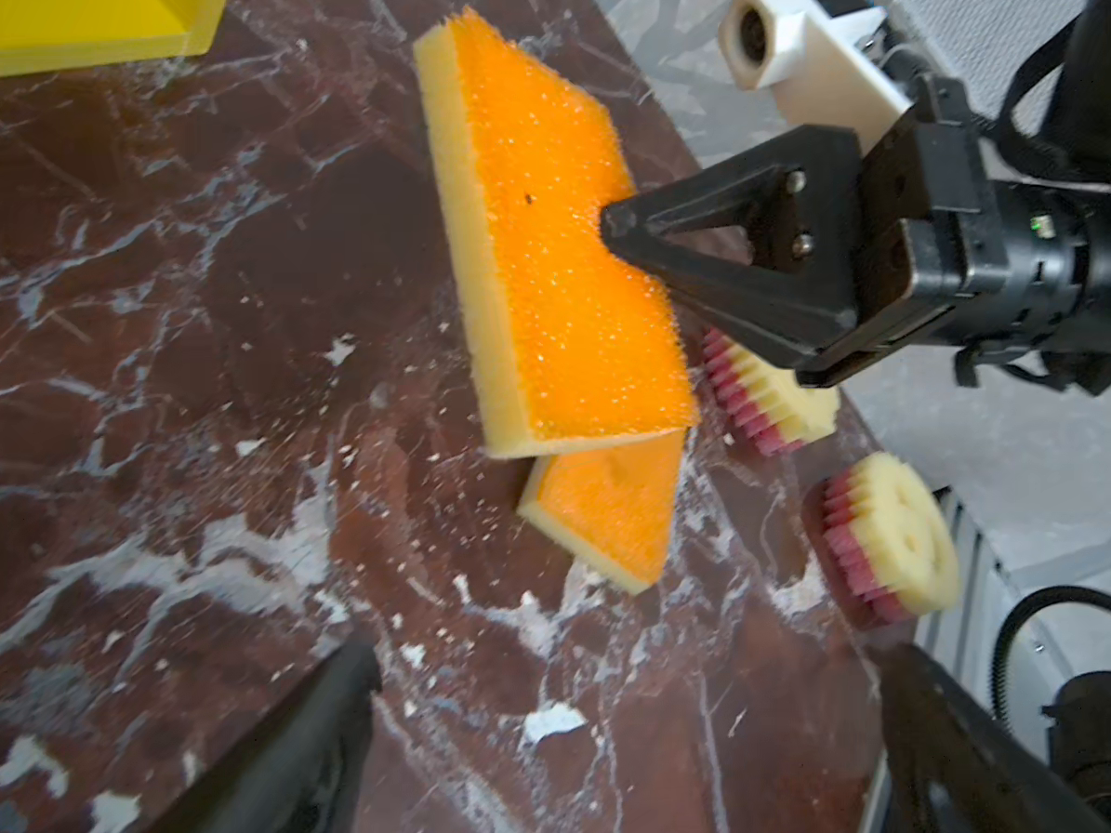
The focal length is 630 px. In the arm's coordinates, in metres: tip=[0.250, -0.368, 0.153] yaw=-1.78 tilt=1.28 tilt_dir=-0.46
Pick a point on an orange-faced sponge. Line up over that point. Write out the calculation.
Orange-faced sponge: pixel (582, 381)
Going straight down, the gripper lands at: (287, 796)
Offset right in the picture ≈ 0.009 m
Offset up in the picture ≈ 0.072 m
Picture right, in the arm's axes = (cos(yaw), sin(yaw)) = (cos(-1.78), sin(-1.78)) = (-0.208, -0.978)
Picture up, in the arm's axes = (-sin(yaw), cos(yaw)) = (0.978, -0.208)
Move = offset right · picture right + offset up · picture up = 0.009 · (-0.208, -0.978) + 0.072 · (0.978, -0.208) = (0.069, -0.024) m
Goal = tip + move = (0.250, -0.368) + (0.069, -0.024) = (0.319, -0.392) m
Distance to move = √(0.069² + (-0.024)²) = 0.073 m
Lined up already (within 0.02 m)? 0.073 ≥ 0.02, so no
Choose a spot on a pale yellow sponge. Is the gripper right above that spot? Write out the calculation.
Pale yellow sponge: pixel (885, 521)
Going straight down, the gripper lands at: (287, 796)
Offset right in the picture ≈ 0.314 m
Offset up in the picture ≈ 0.155 m
Picture right, in the arm's axes = (cos(yaw), sin(yaw)) = (cos(-1.78), sin(-1.78)) = (-0.208, -0.978)
Picture up, in the arm's axes = (-sin(yaw), cos(yaw)) = (0.978, -0.208)
Move = offset right · picture right + offset up · picture up = 0.314 · (-0.208, -0.978) + 0.155 · (0.978, -0.208) = (0.086, -0.339) m
Goal = tip + move = (0.250, -0.368) + (0.086, -0.339) = (0.336, -0.707) m
Distance to move = √(0.086² + (-0.339)²) = 0.350 m
Lined up (within 0.02 m)? 0.350 ≥ 0.02, so no
